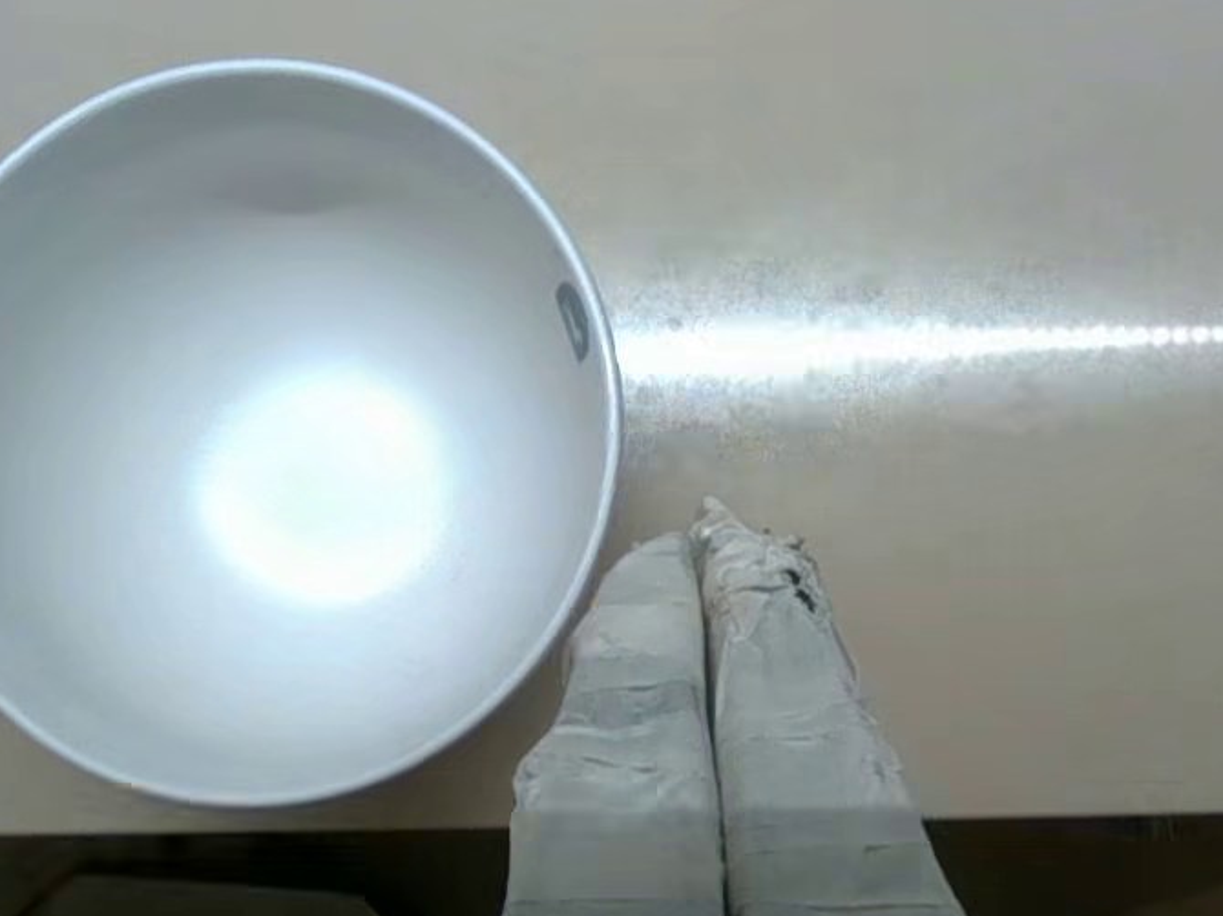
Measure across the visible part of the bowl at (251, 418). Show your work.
Real size: about 11.7 cm
Edge pixels: (251, 62), (251, 805)
Apparent size = 805 - 62 = 743 px
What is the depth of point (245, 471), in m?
0.230
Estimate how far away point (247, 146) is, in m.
0.198
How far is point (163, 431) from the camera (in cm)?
22.3
